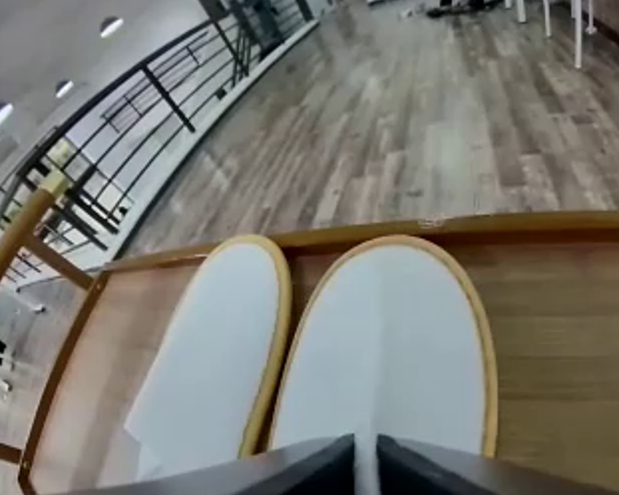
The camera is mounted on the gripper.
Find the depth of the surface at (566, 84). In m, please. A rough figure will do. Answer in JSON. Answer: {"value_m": 1.20}
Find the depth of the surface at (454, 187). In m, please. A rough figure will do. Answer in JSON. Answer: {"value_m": 1.09}
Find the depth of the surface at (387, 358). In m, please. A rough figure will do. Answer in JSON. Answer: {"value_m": 0.12}
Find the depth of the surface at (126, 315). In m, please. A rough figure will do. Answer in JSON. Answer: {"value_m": 0.29}
